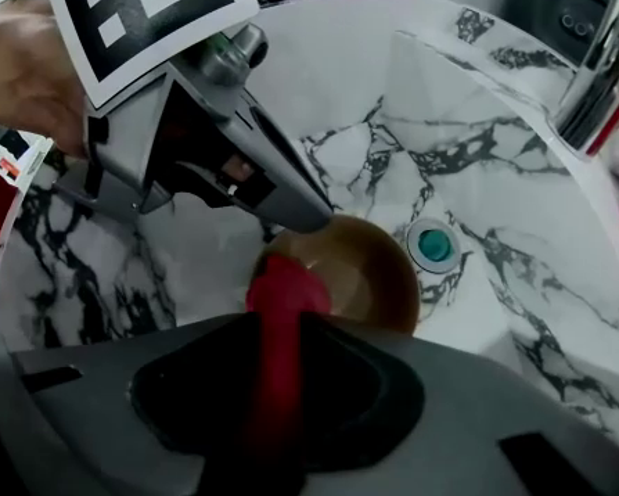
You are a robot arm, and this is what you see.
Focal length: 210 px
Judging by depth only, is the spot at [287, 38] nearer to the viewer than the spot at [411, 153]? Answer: yes
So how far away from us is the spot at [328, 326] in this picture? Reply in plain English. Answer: Somewhere near 0.097 meters.
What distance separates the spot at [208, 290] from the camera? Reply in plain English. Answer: It's 0.200 meters away.
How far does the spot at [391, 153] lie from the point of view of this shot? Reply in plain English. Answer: Roughly 0.254 meters.
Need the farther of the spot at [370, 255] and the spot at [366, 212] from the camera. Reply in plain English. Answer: Looks like the spot at [366, 212].
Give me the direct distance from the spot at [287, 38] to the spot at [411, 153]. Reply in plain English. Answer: 0.203 meters
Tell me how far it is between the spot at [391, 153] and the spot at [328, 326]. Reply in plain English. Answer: The distance is about 0.245 meters.
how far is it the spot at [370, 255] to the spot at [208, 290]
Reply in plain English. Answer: I'd say 0.159 meters.
